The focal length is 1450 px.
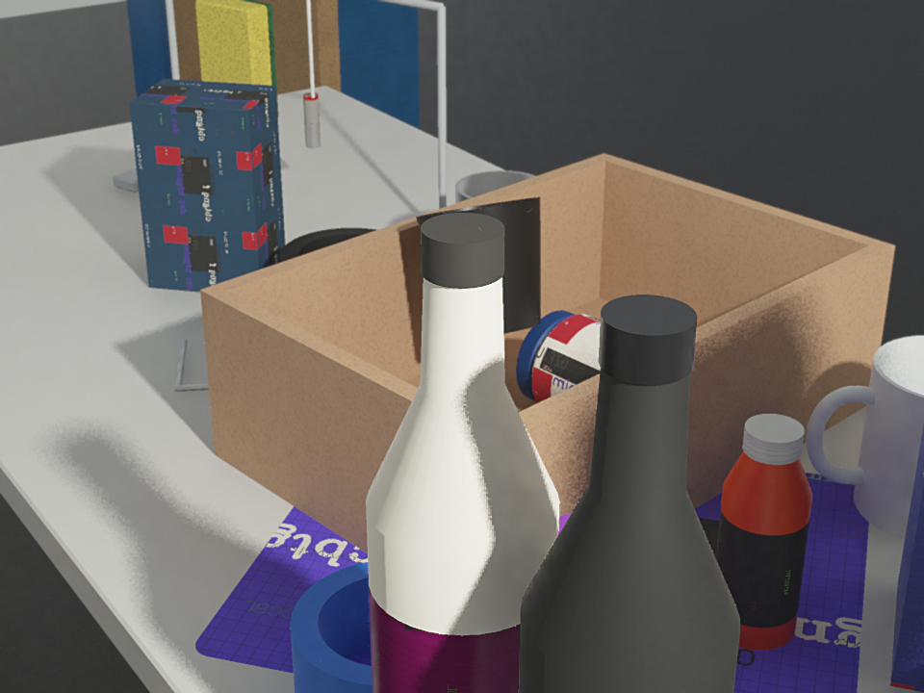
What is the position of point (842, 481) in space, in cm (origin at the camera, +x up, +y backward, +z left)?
(-8.3, -89.0, -23.4)

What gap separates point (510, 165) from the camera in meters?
3.663

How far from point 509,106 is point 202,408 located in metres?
3.191

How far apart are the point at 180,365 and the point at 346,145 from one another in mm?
520

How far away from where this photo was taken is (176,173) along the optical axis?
1.150 m

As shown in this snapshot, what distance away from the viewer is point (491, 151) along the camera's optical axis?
12.325 feet

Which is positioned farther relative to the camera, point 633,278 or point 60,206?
point 60,206

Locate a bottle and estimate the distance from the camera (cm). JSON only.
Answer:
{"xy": [765, 530], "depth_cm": 74.4}

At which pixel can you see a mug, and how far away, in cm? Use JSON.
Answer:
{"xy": [881, 435], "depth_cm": 86.2}

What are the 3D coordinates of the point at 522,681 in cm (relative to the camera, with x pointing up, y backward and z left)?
(-11.8, -50.8, -2.1)

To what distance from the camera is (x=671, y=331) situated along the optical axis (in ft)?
1.446

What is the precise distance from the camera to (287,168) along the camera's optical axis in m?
1.465

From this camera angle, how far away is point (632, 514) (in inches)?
18.35

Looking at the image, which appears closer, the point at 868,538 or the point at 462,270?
the point at 462,270

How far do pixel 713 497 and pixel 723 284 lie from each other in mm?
218

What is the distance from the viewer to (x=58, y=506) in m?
0.905

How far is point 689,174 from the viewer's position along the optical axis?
3.599m

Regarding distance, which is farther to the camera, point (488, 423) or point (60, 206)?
point (60, 206)

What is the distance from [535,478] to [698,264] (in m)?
0.570
